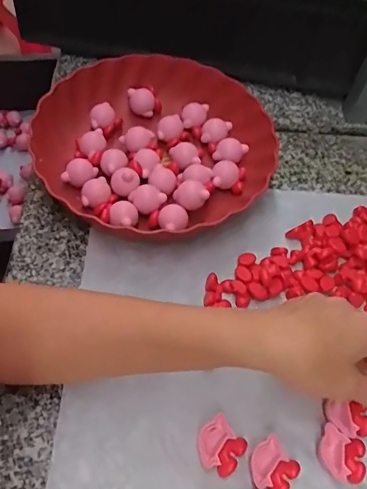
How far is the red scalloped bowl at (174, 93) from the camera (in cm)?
47.6
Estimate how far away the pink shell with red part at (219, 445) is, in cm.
33.5
